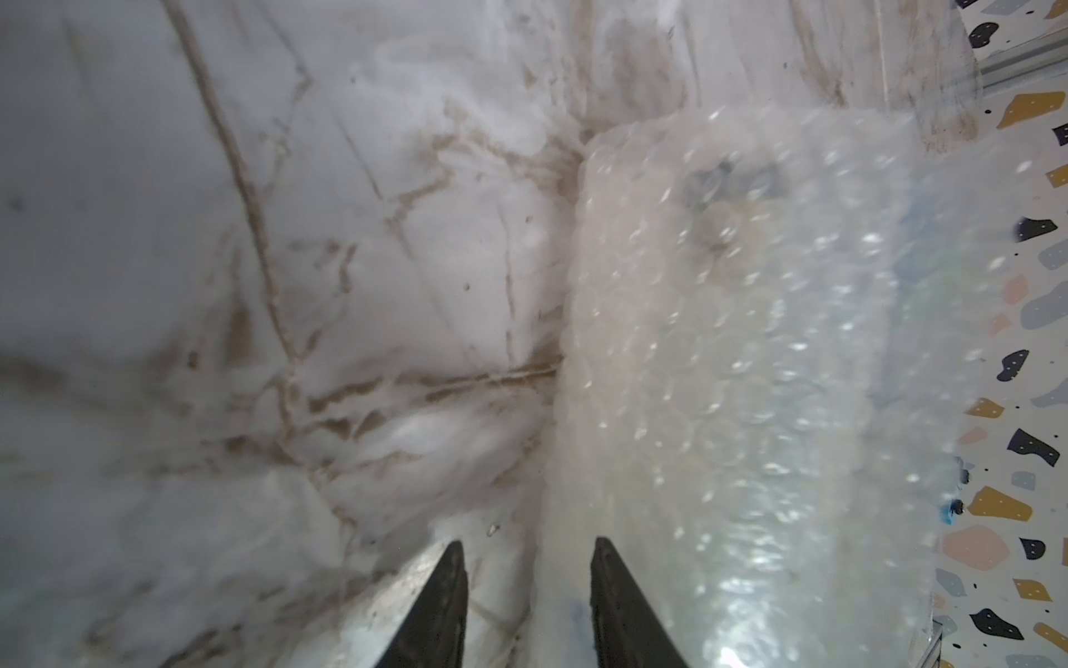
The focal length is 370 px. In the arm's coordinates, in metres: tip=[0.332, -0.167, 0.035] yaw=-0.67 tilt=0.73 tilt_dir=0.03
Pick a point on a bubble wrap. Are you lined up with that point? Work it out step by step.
Bubble wrap: pixel (784, 270)
Spot straight below the gripper: (489, 525)
Gap right in the image ≈ 0.049 m
Gap up in the image ≈ 0.067 m
Image right, in the arm's axes = (cos(yaw), sin(yaw)) = (cos(-0.67), sin(-0.67)) = (0.784, -0.621)
Image up, in the arm's axes = (-sin(yaw), cos(yaw)) = (0.621, 0.784)
Move = gap right × image right + gap up × image up = 0.049 × (0.784, -0.621) + 0.067 × (0.621, 0.784) = (0.080, 0.022) m
Goal = tip + move = (0.332, -0.167) + (0.080, 0.022) = (0.412, -0.145) m
Distance to move = √(0.080² + 0.022²) = 0.083 m
Lined up (within 0.02 m)? 0.083 ≥ 0.02, so no
